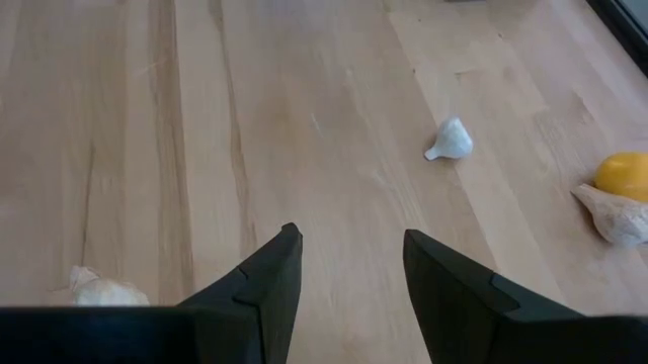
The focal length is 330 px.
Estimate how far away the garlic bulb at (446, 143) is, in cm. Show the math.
Physical size ≈ 4.0 cm
Edge pixels: (426, 155), (466, 132)
Apparent size = √((466 - 426)² + (155 - 132)²) = 46 px
Distance = focal length × physical size / apparent size = 330 × 4.0 / 46 = 28.7 cm
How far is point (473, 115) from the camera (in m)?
0.334
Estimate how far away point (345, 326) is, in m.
0.233
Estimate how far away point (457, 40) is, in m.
0.380
